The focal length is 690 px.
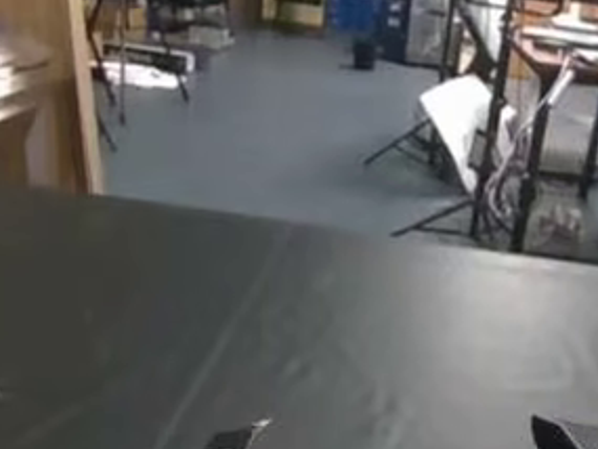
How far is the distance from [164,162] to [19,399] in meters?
3.019

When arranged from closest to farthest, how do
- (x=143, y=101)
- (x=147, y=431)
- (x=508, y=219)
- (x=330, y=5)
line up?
1. (x=147, y=431)
2. (x=508, y=219)
3. (x=143, y=101)
4. (x=330, y=5)

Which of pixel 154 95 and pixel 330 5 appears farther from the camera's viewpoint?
pixel 330 5

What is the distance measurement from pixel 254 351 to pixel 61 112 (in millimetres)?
991

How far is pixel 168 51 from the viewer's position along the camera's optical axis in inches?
204.35

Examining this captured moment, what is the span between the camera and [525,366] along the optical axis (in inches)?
18.01

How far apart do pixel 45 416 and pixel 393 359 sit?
0.707 ft

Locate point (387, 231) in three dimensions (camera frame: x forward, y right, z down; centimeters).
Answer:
(274.1, 35.7, 3.1)

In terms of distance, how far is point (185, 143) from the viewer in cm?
366.3

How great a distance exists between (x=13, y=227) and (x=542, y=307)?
1.477 ft

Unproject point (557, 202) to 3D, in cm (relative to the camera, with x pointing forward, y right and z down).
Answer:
(311.7, 120.4, -10.4)

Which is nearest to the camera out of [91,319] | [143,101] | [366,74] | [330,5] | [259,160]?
[91,319]

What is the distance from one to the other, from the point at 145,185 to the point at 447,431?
278.4cm

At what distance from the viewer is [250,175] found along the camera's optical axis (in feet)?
10.790

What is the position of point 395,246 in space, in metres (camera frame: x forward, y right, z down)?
(0.624, 0.089, 0.020)

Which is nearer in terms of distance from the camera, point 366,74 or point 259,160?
point 259,160

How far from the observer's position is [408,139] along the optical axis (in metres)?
3.947

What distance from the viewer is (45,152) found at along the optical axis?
133.4cm

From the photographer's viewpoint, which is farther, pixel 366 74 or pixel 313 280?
pixel 366 74

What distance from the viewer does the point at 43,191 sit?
697mm

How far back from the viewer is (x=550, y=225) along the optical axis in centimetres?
279.0

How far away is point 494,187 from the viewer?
261.4 centimetres

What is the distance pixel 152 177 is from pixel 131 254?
265.0 cm
